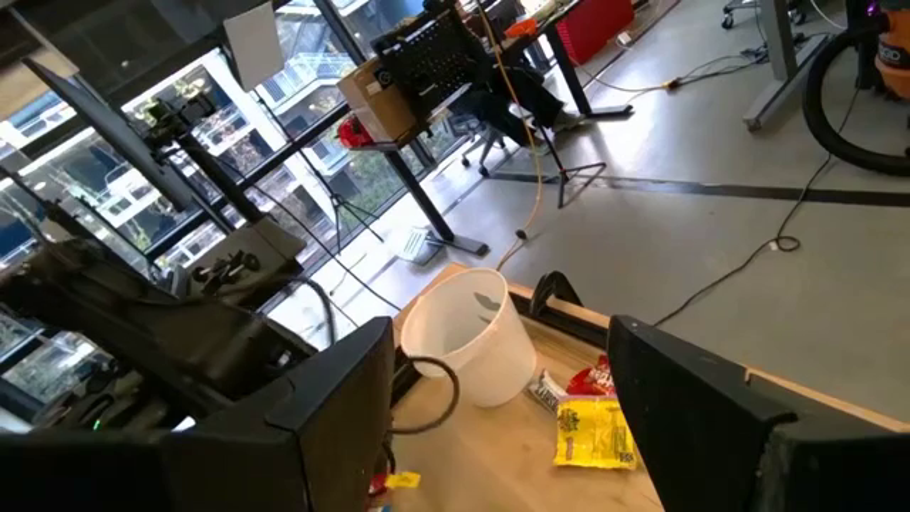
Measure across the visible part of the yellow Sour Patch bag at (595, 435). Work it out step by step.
Physical span ≈ 6.6 cm
Endpoints: (595, 397), (595, 467)
Span in the image = 467 − 397 = 70 px
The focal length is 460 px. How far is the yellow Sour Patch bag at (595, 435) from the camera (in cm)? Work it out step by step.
Depth = focal length × physical span ÷ span in the image = 460 × 6.6 ÷ 70 = 43.4 cm
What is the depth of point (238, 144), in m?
3.289
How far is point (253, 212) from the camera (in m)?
1.364
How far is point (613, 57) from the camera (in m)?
3.875
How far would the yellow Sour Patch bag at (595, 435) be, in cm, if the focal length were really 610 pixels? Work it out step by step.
Depth = focal length × physical span ÷ span in the image = 610 × 6.6 ÷ 70 = 57.5 cm
